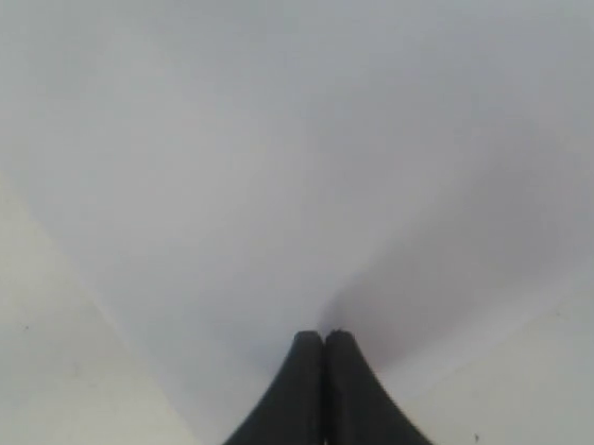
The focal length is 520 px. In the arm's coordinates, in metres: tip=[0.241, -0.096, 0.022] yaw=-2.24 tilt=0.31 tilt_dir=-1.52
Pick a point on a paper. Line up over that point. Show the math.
Paper: pixel (396, 172)
Where the gripper would land: (313, 355)
Gap right in the picture ≈ 0.022 m
Gap up in the picture ≈ 0.045 m
Picture right, in the arm's axes = (cos(yaw), sin(yaw)) = (cos(-2.24), sin(-2.24)) = (-0.620, -0.784)
Picture up, in the arm's axes = (-sin(yaw), cos(yaw)) = (0.784, -0.620)
Move = gap right * picture right + gap up * picture up = 0.022 * (-0.620, -0.784) + 0.045 * (0.784, -0.620) = (0.022, -0.045) m
Goal = tip + move = (0.241, -0.096) + (0.022, -0.045) = (0.263, -0.141) m
Length of the move = sqrt(0.022^2 + (-0.045)^2) = 0.050 m
Already lined up (within 0.02 m)? 0.050 >= 0.02, so no
